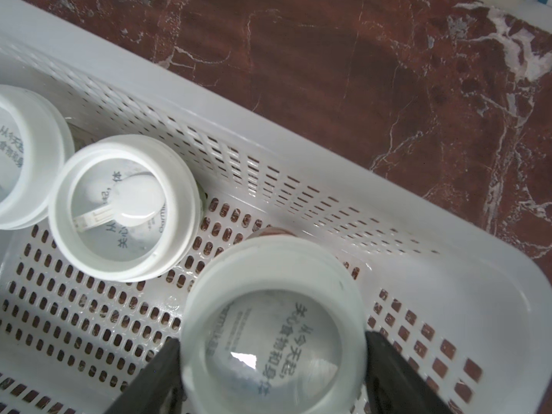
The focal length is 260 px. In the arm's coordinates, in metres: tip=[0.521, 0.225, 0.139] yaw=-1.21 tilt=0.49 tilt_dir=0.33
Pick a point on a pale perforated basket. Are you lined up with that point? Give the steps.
Pale perforated basket: at (35, 339)
Where the gripper would land: (278, 344)
Gap right in the image ≈ -0.196 m
Gap up in the image ≈ -0.058 m
Image right, in the arm's axes = (cos(yaw), sin(yaw)) = (cos(-1.21), sin(-1.21)) = (0.353, -0.936)
Image up, in the arm's axes = (-sin(yaw), cos(yaw)) = (0.936, 0.353)
Move = gap right × image right + gap up × image up = -0.196 × (0.353, -0.936) + (-0.058) × (0.936, 0.353) = (-0.123, 0.163) m
Target = tip + move = (0.521, 0.225) + (-0.123, 0.163) = (0.398, 0.388) m
Length of the move = √((-0.123)² + 0.163²) = 0.204 m
Lined up (within 0.02 m)? 0.204 ≥ 0.02, so no
